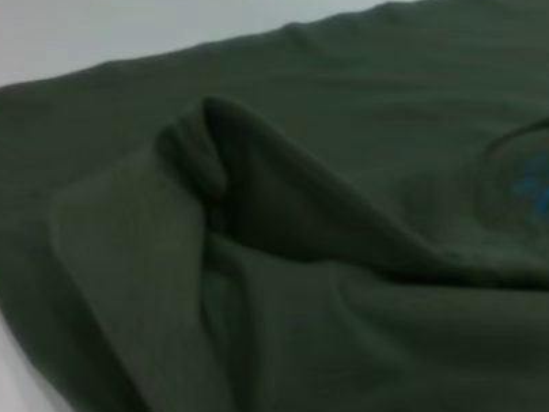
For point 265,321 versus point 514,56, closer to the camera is point 265,321.
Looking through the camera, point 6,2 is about 604 millimeters away.
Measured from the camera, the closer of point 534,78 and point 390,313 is point 390,313.
